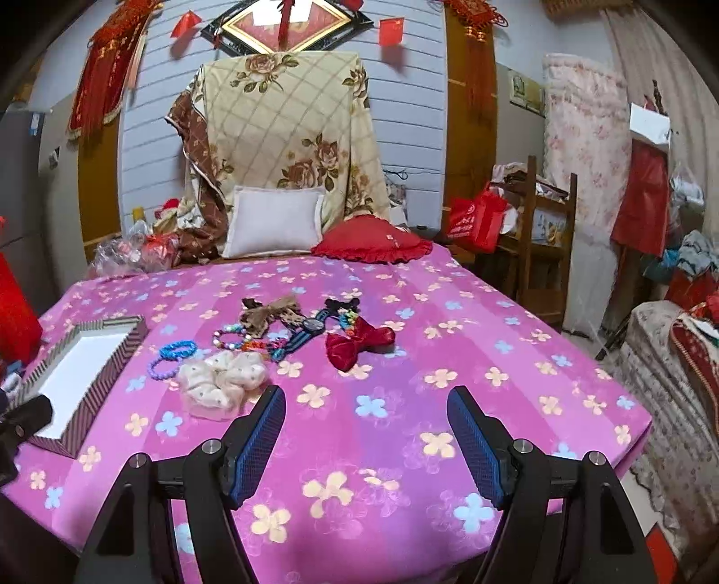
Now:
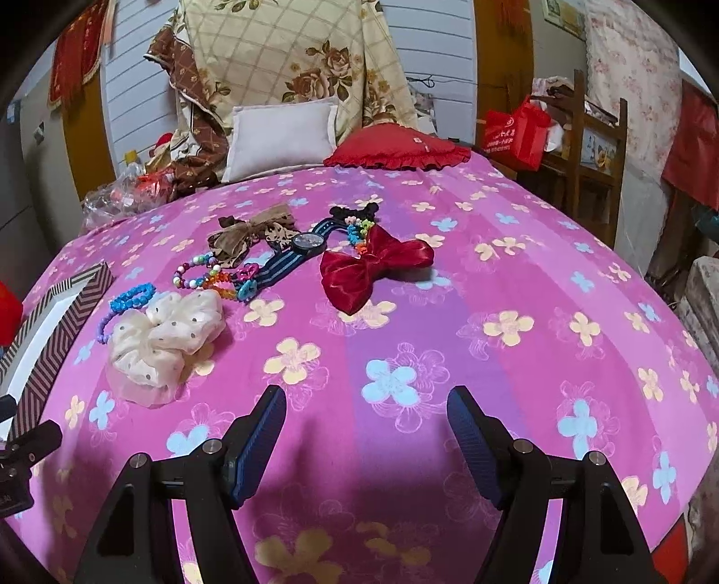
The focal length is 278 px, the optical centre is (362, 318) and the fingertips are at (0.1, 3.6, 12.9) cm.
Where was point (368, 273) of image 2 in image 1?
[356, 348]
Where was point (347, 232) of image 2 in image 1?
[339, 319]
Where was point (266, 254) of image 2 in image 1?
[283, 331]
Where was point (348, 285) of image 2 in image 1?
[343, 355]
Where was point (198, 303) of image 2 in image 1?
[248, 359]
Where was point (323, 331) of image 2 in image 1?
[330, 380]
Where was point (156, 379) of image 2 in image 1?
[225, 403]
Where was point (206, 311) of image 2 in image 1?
[258, 365]
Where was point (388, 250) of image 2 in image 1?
[367, 334]
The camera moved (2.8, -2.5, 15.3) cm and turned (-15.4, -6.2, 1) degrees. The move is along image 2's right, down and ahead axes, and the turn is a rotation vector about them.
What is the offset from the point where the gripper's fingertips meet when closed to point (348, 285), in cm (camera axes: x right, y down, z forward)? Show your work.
Same point in image 1: (343, 355)
Lens distortion: small
With the camera's turn undone = (343, 355) rotated by (15.4, 6.2, -1) degrees = (373, 280)
Disparity in x = 373 - 348 = 25 px
Pixels from centre = 373 - 362 = 11 px
Depth = (focal length × move right - pixels from centre × move ahead) / disparity = (278 × 2.8 - 11 × 15.3) / 25 = (778.4 - 168.3) / 25 = 610.1 / 25 = 24.4 cm
Right of the camera = (x - centre x) × depth / focal length = (348 - 362) × 24.4 / 278 = -1.2 cm
Down from the camera = (y - centre y) × depth / focal length = (285 - 318) × 24.4 / 278 = -2.9 cm
From the fingertips = (right, down, depth) - fingertips = (-1.2, -2.9, 24.4) - (0.1, 3.6, 12.9) = (-1.3, -6.5, 11.5) cm
If I closed now, would that point be between the fingertips? no
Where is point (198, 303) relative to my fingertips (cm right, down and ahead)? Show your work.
Same point in image 1: (248, 359)
Lens distortion: too large to triangulate
Estimated depth ≈ 20.1 cm
Right of the camera ≈ -13.5 cm
Down from the camera ≈ -1.3 cm
From the fingertips = (right, down, depth) - fingertips = (-13.5, -1.3, 20.1) - (0.1, 3.6, 12.9) = (-13.6, -4.9, 7.2) cm
If I closed now, would that point be between the fingertips? no
